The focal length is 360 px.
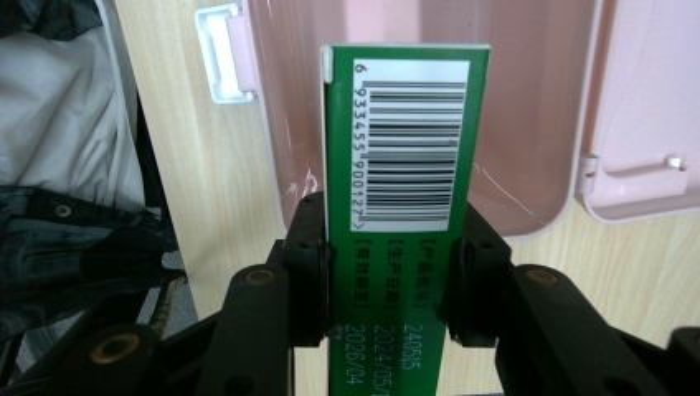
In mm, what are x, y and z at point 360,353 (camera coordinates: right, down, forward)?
(3, 39, 90)

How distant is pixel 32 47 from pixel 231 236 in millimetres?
212

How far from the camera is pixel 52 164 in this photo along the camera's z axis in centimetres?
32.1

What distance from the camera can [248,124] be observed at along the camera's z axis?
299 mm

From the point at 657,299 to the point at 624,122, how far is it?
0.275 meters

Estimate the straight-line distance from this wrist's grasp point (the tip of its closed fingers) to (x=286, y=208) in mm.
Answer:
97

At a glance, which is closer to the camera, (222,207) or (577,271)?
(222,207)

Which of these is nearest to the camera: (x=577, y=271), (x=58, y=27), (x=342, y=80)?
(x=342, y=80)

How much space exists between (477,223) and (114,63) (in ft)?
1.115

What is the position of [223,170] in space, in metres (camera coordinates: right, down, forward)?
(-0.110, -0.023, 0.314)

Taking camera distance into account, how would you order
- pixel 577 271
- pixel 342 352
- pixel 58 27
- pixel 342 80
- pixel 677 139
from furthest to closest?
1. pixel 577 271
2. pixel 58 27
3. pixel 677 139
4. pixel 342 352
5. pixel 342 80

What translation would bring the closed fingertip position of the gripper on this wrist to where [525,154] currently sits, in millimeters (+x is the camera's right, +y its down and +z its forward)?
(106, -35, 120)

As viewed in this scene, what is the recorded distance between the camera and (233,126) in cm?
30.0

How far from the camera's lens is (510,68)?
24.7 centimetres

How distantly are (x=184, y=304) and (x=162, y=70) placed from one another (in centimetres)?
100.2

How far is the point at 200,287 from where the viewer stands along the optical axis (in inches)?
14.13

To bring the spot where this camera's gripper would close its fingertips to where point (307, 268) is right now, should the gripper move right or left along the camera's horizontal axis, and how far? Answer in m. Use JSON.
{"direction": "left", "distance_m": 0.018}

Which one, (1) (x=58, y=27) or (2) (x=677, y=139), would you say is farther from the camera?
(1) (x=58, y=27)

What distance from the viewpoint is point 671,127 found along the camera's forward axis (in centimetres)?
21.5

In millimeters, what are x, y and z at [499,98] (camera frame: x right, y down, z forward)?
(113, -75, 270)

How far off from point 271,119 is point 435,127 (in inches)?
4.85

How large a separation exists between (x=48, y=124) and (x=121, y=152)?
6.4cm

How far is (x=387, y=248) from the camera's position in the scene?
0.080 meters

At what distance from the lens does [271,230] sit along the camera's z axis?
13.27 inches

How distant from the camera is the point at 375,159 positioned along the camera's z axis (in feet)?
0.239

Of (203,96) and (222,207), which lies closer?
(203,96)

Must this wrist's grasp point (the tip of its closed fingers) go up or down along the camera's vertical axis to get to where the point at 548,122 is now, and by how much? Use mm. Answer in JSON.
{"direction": "up", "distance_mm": 49}
